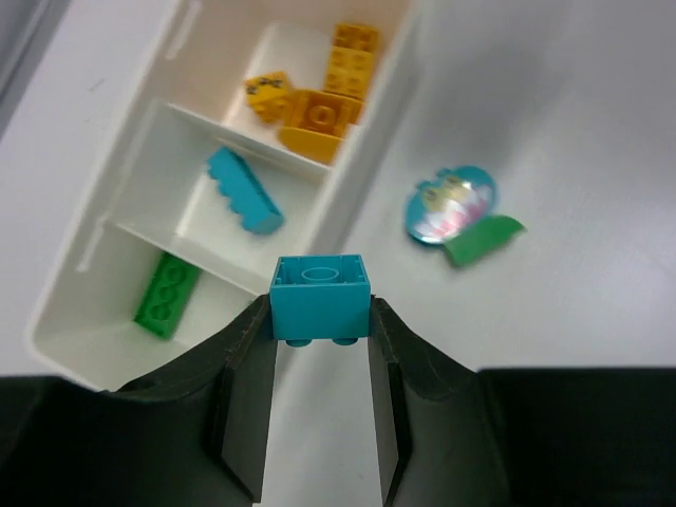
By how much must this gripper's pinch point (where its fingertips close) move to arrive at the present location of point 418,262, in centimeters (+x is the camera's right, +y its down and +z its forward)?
(6.2, -1.2, 15.2)

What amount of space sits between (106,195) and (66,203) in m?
0.137

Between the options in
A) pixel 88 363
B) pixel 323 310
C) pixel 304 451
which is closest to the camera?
pixel 323 310

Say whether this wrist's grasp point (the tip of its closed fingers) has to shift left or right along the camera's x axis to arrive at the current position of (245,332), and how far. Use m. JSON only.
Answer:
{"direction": "left", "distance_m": 0.018}

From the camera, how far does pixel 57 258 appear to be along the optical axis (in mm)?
250

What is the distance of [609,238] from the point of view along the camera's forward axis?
0.279 m

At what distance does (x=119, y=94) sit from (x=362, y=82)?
0.714ft

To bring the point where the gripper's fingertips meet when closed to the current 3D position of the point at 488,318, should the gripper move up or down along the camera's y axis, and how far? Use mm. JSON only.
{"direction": "down", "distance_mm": 27}

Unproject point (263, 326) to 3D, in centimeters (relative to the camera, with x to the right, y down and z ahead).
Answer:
(-2.2, 2.0, 11.7)

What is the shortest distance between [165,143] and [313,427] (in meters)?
0.230

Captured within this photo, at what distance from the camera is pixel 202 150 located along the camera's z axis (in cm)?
32.4

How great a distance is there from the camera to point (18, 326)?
1.179 feet

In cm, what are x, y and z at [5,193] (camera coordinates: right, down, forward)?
(-30.4, -5.5, 37.1)

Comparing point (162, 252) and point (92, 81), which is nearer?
point (162, 252)

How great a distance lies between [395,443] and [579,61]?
31.6 cm

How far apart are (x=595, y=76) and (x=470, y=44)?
3.52 inches

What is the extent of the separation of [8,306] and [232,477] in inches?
15.38

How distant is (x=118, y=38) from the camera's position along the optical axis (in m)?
0.361

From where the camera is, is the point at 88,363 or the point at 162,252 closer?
the point at 88,363

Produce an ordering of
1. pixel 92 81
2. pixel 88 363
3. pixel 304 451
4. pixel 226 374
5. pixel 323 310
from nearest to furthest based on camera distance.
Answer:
1. pixel 226 374
2. pixel 323 310
3. pixel 88 363
4. pixel 304 451
5. pixel 92 81

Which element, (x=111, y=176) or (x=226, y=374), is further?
(x=111, y=176)

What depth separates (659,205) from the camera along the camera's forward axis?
0.274m

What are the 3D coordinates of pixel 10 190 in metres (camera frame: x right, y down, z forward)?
(-0.300, -0.057, 0.370)

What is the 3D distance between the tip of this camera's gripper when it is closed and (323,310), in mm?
17

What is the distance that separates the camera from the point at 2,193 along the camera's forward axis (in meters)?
0.371

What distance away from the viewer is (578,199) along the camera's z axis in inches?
11.17

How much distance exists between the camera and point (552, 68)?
29.3 centimetres
